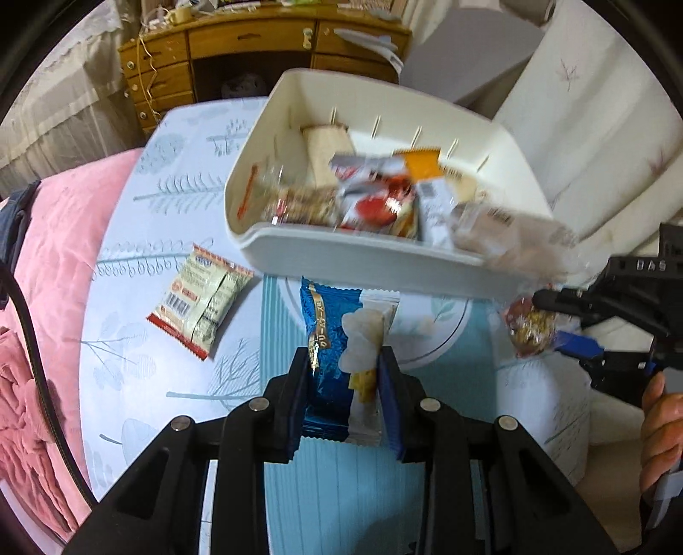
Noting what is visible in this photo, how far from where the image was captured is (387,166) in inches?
8.28

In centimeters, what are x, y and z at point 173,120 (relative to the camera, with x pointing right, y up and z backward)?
(-26.3, 26.7, -28.9)

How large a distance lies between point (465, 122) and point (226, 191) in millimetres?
310

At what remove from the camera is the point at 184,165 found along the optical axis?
0.258m

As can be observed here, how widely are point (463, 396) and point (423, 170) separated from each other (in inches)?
8.85

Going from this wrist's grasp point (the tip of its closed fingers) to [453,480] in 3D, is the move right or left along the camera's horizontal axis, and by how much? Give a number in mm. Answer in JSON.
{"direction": "right", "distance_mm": 28}

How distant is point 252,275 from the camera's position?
0.714 ft

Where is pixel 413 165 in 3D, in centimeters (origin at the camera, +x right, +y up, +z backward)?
(7.4, 12.3, -23.5)

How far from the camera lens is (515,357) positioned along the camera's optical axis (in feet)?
0.785

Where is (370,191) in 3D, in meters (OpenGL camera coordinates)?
(0.024, 0.076, -0.194)

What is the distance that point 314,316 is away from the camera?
0.116 m

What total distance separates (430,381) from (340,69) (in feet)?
3.498

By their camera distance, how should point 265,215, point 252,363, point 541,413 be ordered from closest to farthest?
1. point 265,215
2. point 252,363
3. point 541,413

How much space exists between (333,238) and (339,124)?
0.783 feet

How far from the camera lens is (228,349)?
198 mm

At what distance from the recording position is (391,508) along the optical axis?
0.168 m

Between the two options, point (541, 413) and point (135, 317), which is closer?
point (135, 317)

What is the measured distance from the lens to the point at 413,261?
6.64 inches

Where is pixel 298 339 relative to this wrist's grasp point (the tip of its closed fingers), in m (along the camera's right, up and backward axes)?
(-0.034, -0.006, -0.080)

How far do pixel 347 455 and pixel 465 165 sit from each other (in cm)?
39.7

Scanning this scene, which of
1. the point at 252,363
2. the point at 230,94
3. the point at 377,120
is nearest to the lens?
the point at 252,363

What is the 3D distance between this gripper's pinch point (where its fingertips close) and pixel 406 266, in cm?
8.2

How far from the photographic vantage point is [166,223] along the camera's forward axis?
0.227 m

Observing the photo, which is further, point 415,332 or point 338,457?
point 415,332

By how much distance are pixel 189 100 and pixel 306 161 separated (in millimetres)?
1003

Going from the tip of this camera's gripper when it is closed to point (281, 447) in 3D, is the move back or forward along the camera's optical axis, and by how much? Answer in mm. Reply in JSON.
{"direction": "back", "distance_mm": 65}

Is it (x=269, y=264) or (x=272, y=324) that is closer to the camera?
(x=269, y=264)
